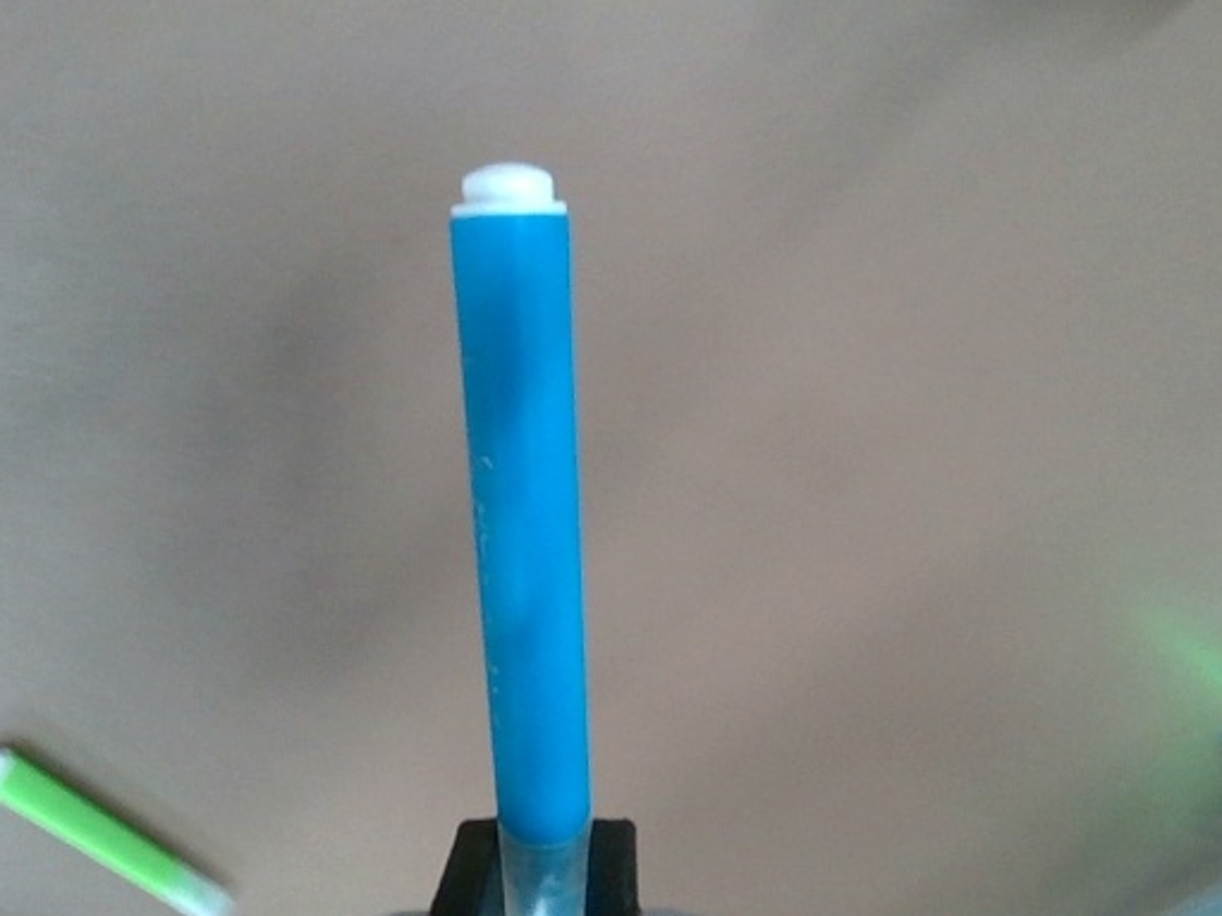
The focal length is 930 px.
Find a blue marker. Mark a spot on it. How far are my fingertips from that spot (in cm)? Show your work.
Where the fingertips would meet: at (544, 869), depth: about 16.4 cm
Blue marker: at (524, 556), depth: about 12.7 cm
Ahead = object depth - fingertip depth = 12.7 - 16.4 = -3.7 cm
Right of the fingertips: about 0.0 cm
Down from the fingertips: about -5.7 cm
Total distance = sqrt(ahead^2 + right^2 + down^2) = sqrt((-3.7)^2 + 0.0^2 + (-5.7)^2) = 6.8 cm
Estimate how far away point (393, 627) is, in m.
0.357
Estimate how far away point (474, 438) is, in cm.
12.5
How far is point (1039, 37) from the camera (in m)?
0.274
